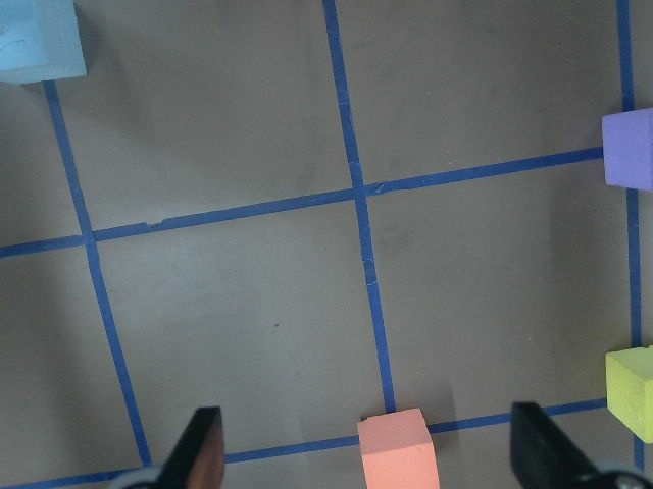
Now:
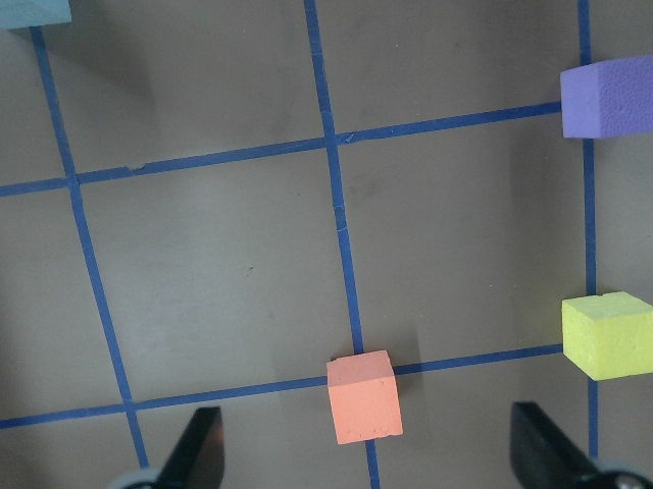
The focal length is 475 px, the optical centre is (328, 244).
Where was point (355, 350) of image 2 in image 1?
[387, 409]
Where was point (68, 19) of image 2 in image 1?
[83, 73]
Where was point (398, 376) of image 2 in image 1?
[433, 434]
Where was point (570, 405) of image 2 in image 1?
[615, 462]
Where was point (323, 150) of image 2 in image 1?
[352, 202]
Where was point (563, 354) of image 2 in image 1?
[607, 409]
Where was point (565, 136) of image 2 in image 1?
[608, 183]
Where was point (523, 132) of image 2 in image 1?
[563, 180]
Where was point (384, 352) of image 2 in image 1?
[417, 411]
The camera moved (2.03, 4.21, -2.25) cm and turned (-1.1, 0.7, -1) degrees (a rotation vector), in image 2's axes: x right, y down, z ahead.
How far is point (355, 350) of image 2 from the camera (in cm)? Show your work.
In image 1: (387, 409)
Lens distortion: small
Corrected for the turn = (387, 409) rotated by (1.1, -0.7, 1) degrees = (378, 400)
Shift in y = 400 − 350 = 50 px
Pixels from centre = 400 − 244 = 156 px
Depth = (focal length × move down − pixels from centre × move ahead) / shift = (475 × 4.21 − 156 × (-2.25)) / 50 = (1999.75 − (-351)) / 50 = 2350.75 / 50 = 47.0 cm
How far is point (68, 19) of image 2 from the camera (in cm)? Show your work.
In image 1: (83, 73)
Lens distortion: small
Corrected for the turn = (83, 73) rotated by (1.1, -0.7, 1) degrees = (77, 57)
Shift in y = 57 − 19 = 38 px
Pixels from centre = 57 − 244 = -187 px
Depth = (focal length × move down − pixels from centre × move ahead) / shift = (475 × 4.21 − (-187) × (-2.25)) / 38 = (1999.75 − 420.75) / 38 = 1579 / 38 = 41.6 cm
